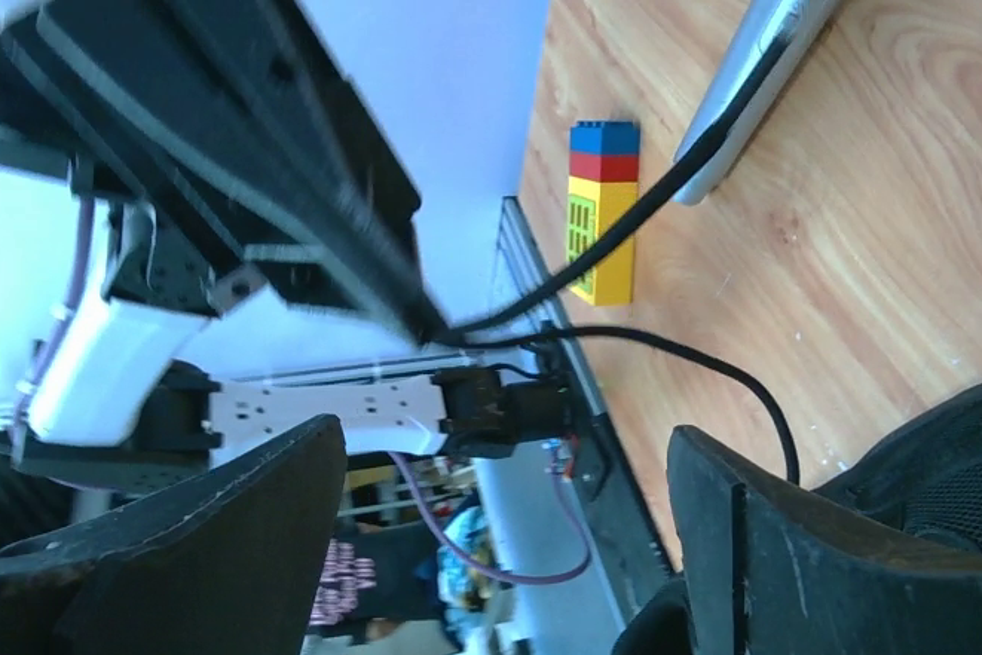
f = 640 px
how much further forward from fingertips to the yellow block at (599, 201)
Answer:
31.3 cm
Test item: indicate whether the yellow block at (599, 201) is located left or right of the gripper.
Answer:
right
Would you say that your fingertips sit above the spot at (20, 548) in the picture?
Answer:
yes
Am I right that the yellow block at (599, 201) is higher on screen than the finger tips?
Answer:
yes
